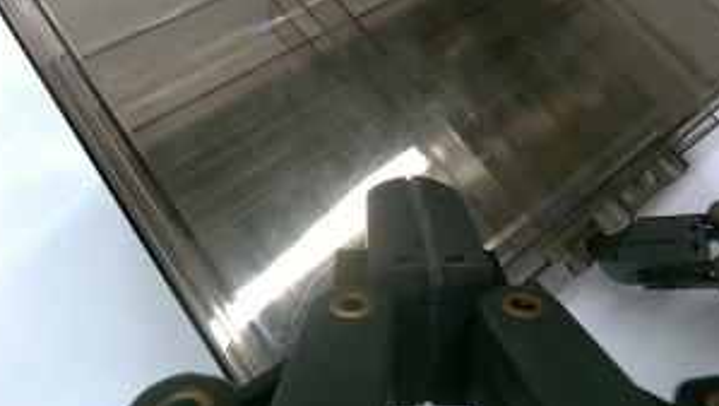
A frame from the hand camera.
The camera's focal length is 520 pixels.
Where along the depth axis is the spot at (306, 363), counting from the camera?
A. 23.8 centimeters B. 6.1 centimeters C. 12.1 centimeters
B
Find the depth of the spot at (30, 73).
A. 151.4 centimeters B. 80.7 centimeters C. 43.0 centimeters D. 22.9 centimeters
D
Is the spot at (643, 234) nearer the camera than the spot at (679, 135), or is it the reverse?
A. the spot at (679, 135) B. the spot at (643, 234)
A
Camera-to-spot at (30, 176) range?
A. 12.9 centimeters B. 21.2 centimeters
B
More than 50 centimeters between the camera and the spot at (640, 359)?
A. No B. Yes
A
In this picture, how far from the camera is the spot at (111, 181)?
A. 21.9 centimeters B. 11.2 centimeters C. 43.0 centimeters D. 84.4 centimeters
B
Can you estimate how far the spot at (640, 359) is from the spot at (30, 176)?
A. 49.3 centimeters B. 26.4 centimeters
B
